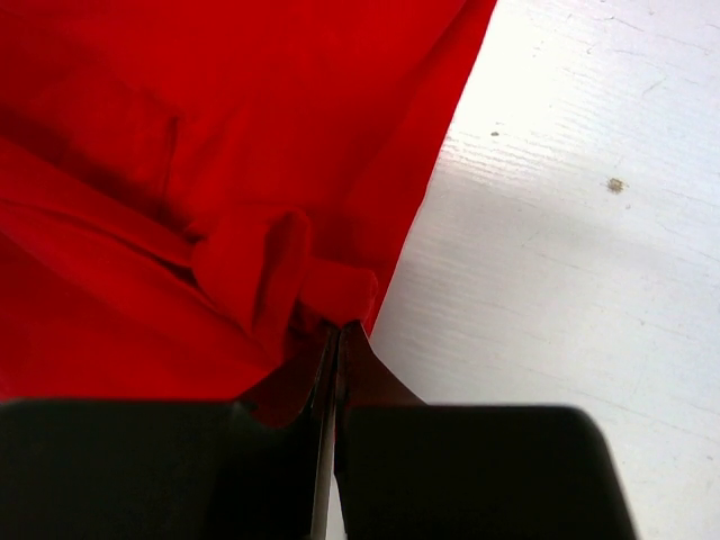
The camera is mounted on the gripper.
Which of pixel <91, 197> or pixel <450, 339> is the shorter distance from the camera? Tell me briefly.
Answer:
Pixel <91, 197> sits closer.
Distance of pixel <671, 235> from the lens? Round it. Tell me briefly.
Answer:
It's about 19 cm away.
How far is pixel <47, 246> from me, looking through this camera? Round it. Tell me briefly.
Answer:
17 cm, roughly.
